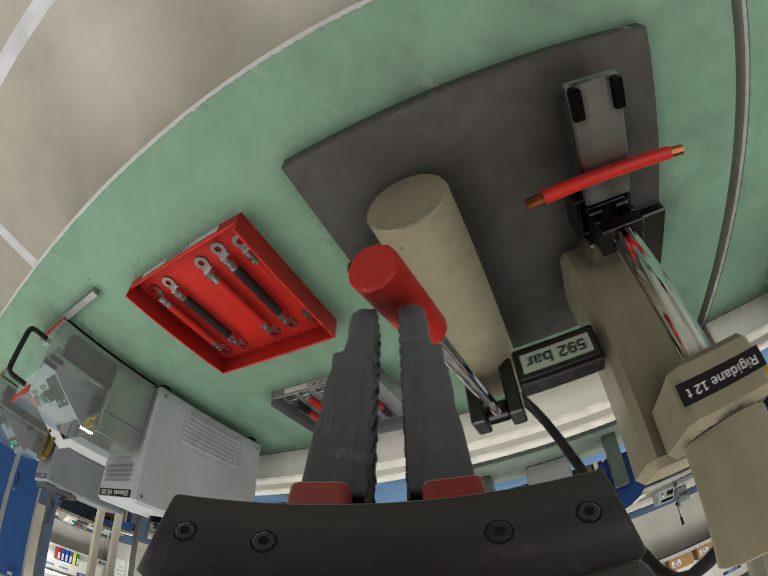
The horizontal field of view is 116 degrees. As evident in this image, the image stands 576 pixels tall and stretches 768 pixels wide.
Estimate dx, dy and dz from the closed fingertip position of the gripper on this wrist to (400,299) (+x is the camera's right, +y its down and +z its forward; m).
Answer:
(0.005, -0.011, -0.005)

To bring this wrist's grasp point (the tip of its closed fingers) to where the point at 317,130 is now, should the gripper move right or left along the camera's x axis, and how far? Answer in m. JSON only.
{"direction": "left", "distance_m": 0.060}

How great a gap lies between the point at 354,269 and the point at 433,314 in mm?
50

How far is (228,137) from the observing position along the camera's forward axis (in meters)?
0.30

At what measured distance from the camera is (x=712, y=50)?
22.5 centimetres

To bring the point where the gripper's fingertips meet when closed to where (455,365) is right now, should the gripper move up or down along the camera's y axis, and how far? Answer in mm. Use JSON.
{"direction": "down", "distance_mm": 36}

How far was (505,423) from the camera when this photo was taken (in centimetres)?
64.2

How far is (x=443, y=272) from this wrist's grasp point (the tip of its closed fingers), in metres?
0.15

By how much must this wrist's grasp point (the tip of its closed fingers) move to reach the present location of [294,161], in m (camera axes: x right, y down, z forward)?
(-0.080, -0.125, 0.143)

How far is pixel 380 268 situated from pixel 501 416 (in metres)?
0.31

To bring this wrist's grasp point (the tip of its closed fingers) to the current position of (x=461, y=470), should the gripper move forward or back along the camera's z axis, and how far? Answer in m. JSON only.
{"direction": "back", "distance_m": 0.094}

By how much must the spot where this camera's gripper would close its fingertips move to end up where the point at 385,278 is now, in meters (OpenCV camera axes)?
(-0.002, -0.020, -0.016)

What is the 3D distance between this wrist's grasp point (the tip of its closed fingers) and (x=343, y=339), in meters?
0.36

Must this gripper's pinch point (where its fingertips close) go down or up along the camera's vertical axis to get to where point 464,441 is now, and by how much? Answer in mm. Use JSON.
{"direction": "down", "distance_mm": 20}

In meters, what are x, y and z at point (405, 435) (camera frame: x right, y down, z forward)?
(0.006, 0.038, 0.093)

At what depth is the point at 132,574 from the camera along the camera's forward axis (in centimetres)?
262.1

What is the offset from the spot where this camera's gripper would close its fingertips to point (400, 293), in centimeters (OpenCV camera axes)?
(0.5, -1.4, -0.7)

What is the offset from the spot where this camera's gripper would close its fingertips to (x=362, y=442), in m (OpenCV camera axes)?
(-0.007, 0.021, -0.081)

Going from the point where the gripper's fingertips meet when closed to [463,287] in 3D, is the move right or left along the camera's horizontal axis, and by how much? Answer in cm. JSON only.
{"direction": "right", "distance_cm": 6.7}

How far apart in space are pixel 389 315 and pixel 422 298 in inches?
0.69
